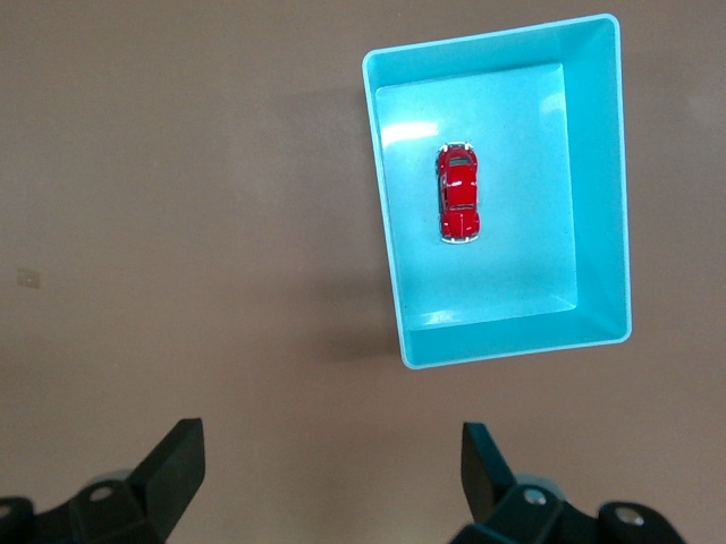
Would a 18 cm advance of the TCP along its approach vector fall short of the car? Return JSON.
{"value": true}
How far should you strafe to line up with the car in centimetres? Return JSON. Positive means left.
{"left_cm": -11.8}
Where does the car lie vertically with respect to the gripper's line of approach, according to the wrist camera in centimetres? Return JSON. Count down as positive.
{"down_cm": -9.0}
